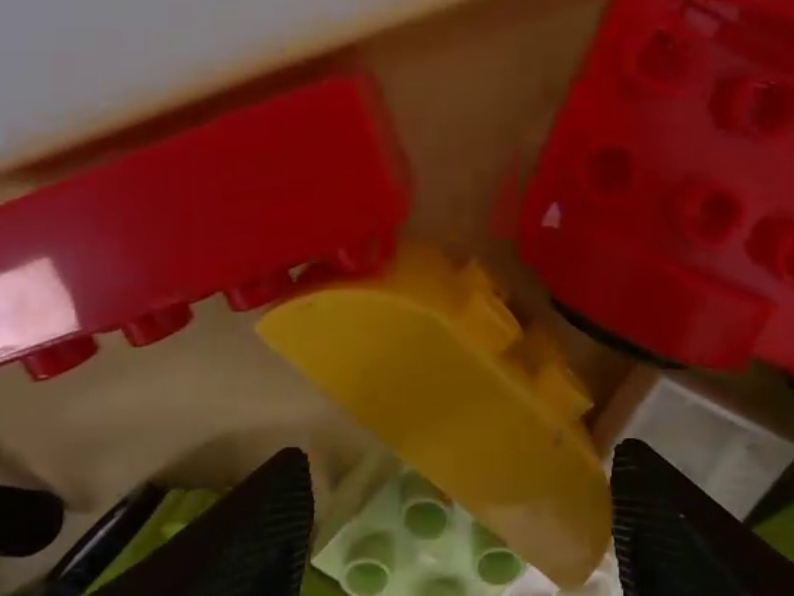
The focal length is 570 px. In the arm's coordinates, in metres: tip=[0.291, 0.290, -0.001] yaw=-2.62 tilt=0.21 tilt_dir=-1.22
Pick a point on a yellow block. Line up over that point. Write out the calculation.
Yellow block: pixel (448, 409)
Going straight down, the gripper lands at: (463, 475)
Offset right in the picture ≈ -0.002 m
Offset up in the picture ≈ 0.018 m
Picture right, in the arm's axes = (cos(yaw), sin(yaw)) = (cos(-2.62), sin(-2.62)) = (-0.867, -0.498)
Picture up, in the arm's axes = (-sin(yaw), cos(yaw)) = (0.498, -0.867)
Move = offset right · picture right + offset up · picture up = -0.002 · (-0.867, -0.498) + 0.018 · (0.498, -0.867) = (0.011, -0.015) m
Target = tip + move = (0.291, 0.290) + (0.011, -0.015) = (0.302, 0.275) m
Length of the move = √(0.011² + (-0.015)²) = 0.019 m
Lined up before moving (within 0.02 m)? 0.019 < 0.02, so yes
